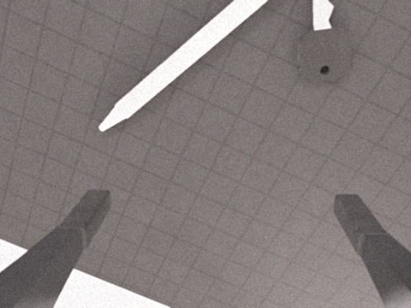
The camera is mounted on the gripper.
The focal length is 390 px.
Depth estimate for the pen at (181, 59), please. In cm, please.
16.0 cm

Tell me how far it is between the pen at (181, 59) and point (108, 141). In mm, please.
58 mm

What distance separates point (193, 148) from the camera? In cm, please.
18.6 cm

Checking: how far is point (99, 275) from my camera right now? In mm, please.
229 mm

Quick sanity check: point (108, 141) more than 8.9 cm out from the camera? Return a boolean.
True

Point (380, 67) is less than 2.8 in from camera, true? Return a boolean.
False

